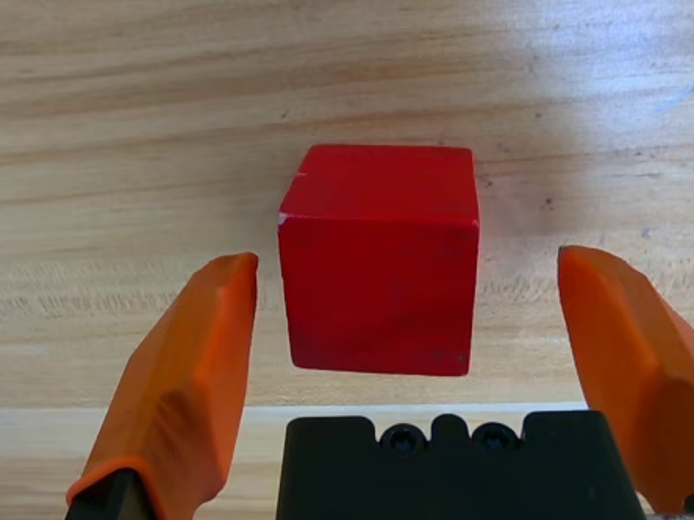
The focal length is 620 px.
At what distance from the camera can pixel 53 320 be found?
20.0 centimetres

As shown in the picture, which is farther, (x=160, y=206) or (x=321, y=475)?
(x=160, y=206)

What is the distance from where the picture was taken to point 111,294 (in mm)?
191

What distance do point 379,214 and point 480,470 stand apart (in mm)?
54

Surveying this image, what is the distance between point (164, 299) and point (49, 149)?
54 mm

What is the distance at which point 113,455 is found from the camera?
0.088m

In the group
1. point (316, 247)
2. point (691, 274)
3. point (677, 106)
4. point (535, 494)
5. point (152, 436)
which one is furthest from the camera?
point (691, 274)

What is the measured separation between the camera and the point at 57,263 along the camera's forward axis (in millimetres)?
187

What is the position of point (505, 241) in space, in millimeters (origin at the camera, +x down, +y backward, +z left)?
(-5, -163, -42)

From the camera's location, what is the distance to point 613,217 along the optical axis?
15.5 centimetres

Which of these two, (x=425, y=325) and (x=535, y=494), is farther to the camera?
(x=425, y=325)

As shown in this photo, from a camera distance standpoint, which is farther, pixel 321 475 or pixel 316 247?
pixel 316 247

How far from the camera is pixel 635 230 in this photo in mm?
156

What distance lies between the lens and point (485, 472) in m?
0.073

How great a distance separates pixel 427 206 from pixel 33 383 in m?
0.167

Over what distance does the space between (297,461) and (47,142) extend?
0.425 feet

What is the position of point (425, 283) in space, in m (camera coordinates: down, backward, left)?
(0.004, -0.119, -0.015)

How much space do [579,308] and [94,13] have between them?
130 mm

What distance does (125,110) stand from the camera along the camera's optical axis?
158 mm

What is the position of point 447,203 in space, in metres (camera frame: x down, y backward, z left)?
(-0.011, -0.118, -0.020)

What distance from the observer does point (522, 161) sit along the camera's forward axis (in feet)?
0.494

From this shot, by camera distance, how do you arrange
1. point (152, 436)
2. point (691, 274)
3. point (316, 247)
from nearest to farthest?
point (152, 436) < point (316, 247) < point (691, 274)

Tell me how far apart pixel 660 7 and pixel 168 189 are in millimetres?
128
